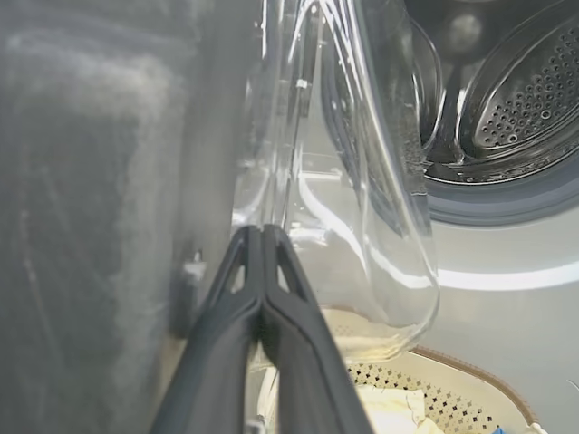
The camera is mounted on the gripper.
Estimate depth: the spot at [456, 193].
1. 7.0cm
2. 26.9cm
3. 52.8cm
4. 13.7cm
3
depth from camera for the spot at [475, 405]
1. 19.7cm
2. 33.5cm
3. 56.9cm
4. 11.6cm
3
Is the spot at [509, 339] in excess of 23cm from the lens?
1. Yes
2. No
1
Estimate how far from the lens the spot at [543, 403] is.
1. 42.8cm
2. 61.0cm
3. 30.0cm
2
